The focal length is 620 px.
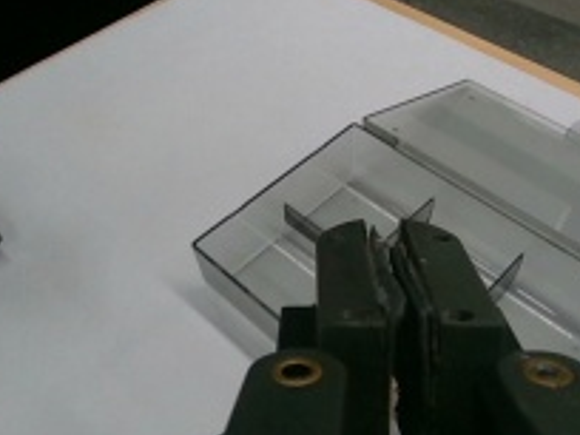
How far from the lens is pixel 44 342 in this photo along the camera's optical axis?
0.337 m

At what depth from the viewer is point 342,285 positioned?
0.086 m

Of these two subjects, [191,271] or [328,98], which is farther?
[328,98]

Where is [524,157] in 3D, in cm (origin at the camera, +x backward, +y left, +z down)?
(-38.7, -15.0, -3.8)

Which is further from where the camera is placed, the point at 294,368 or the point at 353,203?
the point at 353,203

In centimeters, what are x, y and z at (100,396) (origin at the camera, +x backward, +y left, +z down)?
(-31.3, 9.4, 9.0)

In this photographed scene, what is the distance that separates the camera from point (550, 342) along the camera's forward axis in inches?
11.91

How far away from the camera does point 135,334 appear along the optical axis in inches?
13.17

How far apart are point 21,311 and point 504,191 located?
287 mm

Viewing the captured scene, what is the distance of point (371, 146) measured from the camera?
359 mm

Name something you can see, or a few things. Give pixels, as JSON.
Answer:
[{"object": "clear plastic compartment box", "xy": [484, 234]}]

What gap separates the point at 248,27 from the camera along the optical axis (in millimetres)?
517

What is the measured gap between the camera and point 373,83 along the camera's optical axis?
458 mm

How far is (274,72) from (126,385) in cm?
26.1

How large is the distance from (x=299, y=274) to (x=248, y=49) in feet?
0.739

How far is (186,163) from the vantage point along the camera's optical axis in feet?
1.369

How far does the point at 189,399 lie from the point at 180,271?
0.261 feet

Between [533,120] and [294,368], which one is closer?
[294,368]
